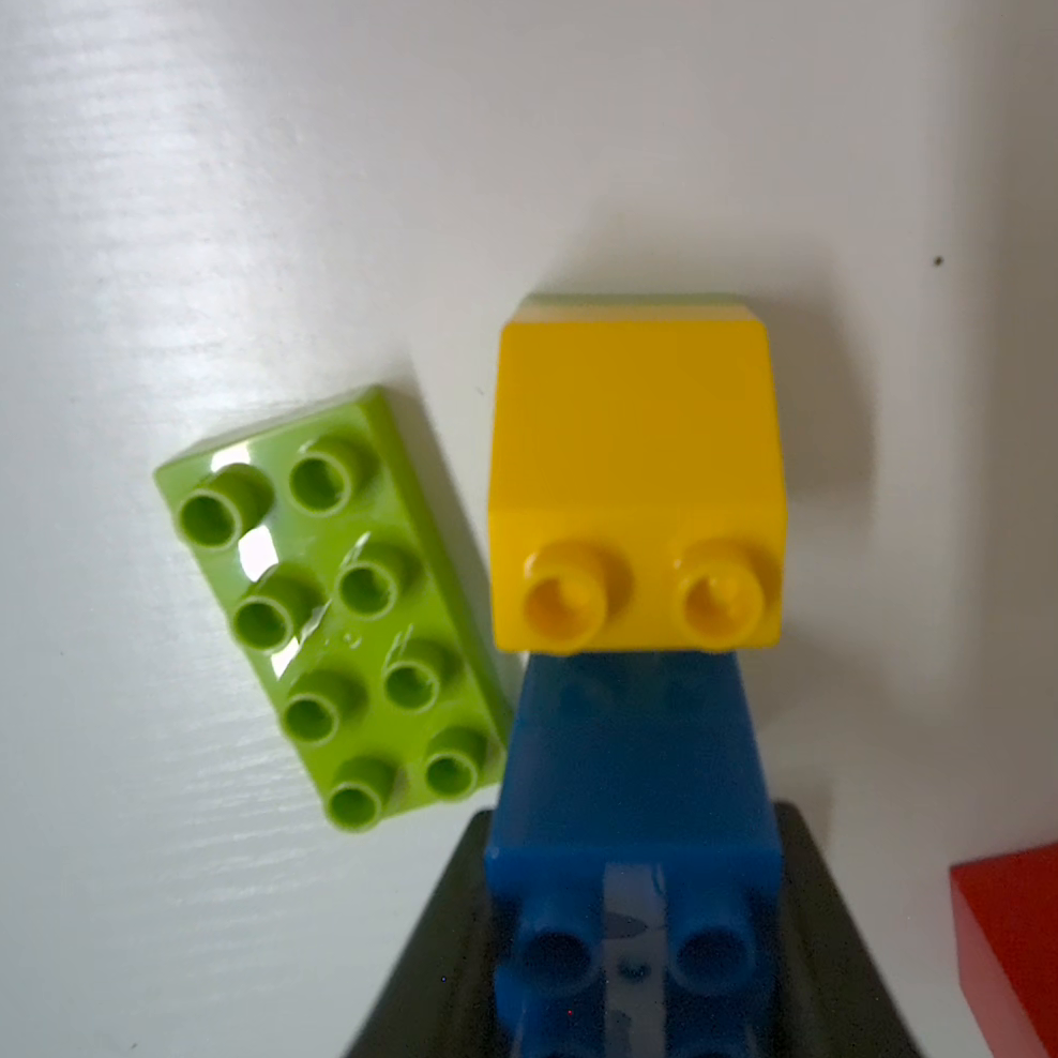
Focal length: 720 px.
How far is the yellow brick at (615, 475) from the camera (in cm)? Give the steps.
Real size ≈ 3.4 cm
Opposite edges: (492, 475), (782, 475)
Size in the image = 782 − 492 = 290 px
Depth = focal length × real size ÷ size in the image = 720 × 3.4 ÷ 290 = 8.4 cm
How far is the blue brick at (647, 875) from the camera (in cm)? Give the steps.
Real size ≈ 3.0 cm
Opposite edges: (486, 875), (780, 875)
Size in the image = 780 − 486 = 294 px
Depth = focal length × real size ÷ size in the image = 720 × 3.0 ÷ 294 = 7.3 cm
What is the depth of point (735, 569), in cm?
8.0
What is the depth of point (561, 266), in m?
0.10
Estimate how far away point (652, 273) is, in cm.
10.4
